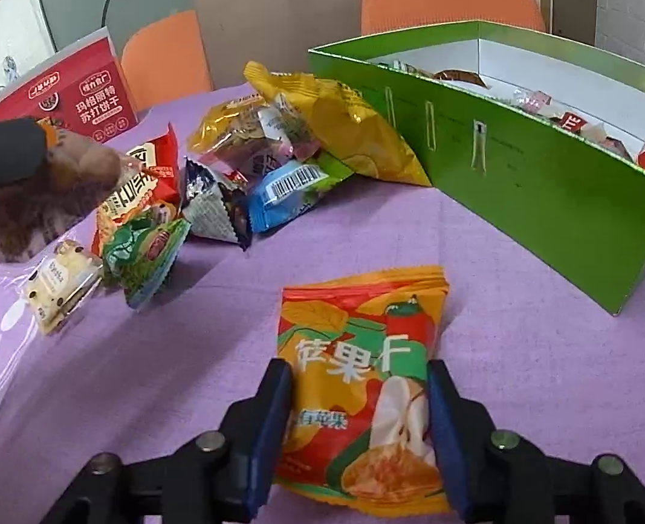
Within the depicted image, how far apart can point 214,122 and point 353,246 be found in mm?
178

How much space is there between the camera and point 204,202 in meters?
0.196

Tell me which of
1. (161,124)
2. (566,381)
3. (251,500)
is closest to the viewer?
(251,500)

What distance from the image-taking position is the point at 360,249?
0.619 feet

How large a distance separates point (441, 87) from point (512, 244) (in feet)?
0.284

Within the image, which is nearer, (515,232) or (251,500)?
(251,500)

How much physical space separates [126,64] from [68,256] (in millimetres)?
933

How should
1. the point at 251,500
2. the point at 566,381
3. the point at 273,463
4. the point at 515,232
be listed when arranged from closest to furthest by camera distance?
1. the point at 251,500
2. the point at 273,463
3. the point at 566,381
4. the point at 515,232

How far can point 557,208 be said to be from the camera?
135 mm

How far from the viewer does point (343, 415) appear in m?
0.098

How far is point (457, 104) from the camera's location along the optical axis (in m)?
0.159

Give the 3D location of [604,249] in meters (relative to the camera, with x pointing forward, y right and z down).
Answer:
(0.118, 0.113, -0.006)

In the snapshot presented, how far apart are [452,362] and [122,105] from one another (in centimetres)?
53.3

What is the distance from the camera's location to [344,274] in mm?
178

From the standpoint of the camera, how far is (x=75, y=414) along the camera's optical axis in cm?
14.7

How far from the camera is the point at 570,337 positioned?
0.126 m

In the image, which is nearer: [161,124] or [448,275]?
[448,275]

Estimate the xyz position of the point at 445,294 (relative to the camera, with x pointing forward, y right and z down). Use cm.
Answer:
(13.4, 4.6, 1.2)

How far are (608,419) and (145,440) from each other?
186mm

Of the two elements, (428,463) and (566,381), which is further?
(566,381)

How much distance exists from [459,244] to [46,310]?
0.252 meters

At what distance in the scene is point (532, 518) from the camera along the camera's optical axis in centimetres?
4.6

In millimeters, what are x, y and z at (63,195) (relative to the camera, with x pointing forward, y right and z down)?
(95, -82, -21)
